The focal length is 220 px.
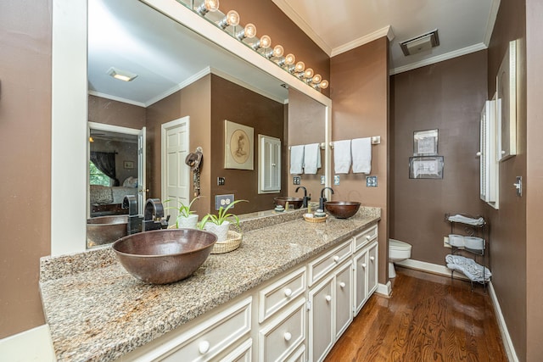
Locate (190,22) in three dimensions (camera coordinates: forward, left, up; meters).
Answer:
(1.25, 0.45, 0.89)

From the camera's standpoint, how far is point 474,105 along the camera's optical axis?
8.39 ft

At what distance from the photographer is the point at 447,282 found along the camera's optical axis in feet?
8.32

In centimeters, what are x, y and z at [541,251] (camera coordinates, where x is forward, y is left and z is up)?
(120, -145, -38)

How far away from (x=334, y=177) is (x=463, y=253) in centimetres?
178

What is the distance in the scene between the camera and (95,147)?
983 millimetres

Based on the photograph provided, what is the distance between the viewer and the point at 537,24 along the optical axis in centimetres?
121

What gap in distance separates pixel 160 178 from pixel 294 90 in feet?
4.74

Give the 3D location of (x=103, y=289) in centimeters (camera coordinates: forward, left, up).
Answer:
(76, 57, -37)

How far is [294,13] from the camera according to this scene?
2.04 meters

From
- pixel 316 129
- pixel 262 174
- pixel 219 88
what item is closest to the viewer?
pixel 219 88

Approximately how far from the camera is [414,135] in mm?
2926

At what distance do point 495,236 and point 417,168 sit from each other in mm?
1102

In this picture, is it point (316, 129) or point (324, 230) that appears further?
point (316, 129)

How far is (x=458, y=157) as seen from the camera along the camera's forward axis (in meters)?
2.65

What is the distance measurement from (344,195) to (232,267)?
184cm

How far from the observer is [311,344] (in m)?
1.24

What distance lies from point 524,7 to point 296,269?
76.6 inches

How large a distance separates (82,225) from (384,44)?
2.83 m

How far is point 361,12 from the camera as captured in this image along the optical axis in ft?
6.64

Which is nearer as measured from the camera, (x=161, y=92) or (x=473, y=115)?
(x=161, y=92)

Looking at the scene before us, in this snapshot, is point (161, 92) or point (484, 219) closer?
point (161, 92)

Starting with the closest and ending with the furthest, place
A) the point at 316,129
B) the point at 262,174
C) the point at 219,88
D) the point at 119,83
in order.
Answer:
the point at 119,83, the point at 219,88, the point at 262,174, the point at 316,129
